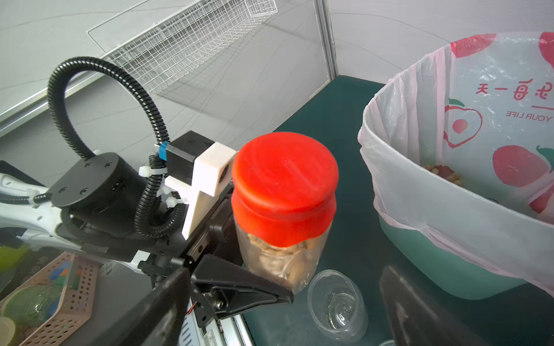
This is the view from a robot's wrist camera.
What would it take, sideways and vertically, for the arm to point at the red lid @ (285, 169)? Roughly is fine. Shift it 0 cm to the right and 4 cm up.
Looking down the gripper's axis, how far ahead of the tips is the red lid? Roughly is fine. 3 cm in the pointing direction.
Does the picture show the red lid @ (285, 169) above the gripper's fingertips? Yes.
